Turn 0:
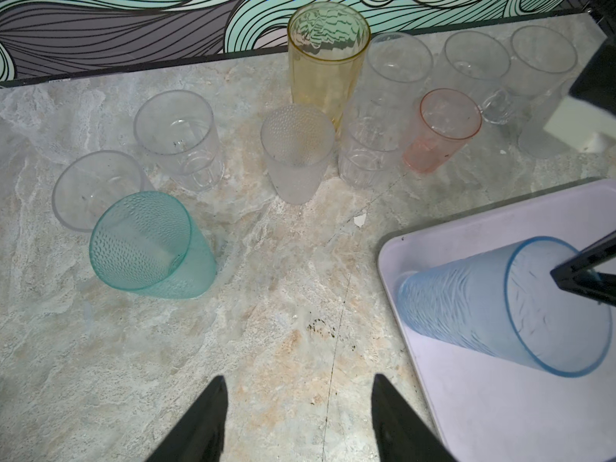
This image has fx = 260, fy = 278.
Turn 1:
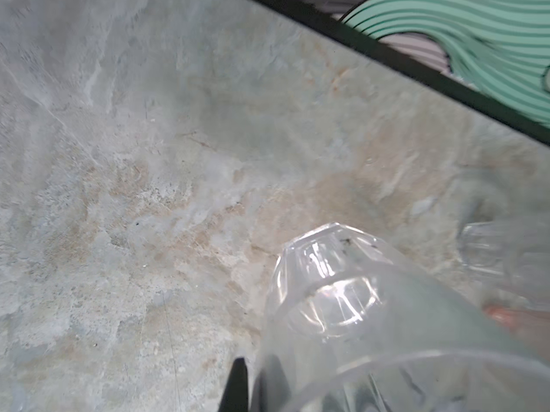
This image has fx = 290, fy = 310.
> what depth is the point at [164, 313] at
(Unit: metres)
0.235
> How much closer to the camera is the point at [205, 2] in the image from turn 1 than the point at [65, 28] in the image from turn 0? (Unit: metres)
0.124
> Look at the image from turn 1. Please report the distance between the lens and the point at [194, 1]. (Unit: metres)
0.259
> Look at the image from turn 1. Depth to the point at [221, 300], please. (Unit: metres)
0.252
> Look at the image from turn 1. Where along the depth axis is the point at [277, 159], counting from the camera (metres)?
0.279
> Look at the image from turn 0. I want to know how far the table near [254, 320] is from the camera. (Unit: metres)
0.294
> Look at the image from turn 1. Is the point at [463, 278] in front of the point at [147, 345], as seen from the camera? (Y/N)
N
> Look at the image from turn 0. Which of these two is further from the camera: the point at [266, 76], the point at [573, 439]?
point at [266, 76]
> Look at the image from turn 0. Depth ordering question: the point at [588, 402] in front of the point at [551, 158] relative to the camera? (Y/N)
Y
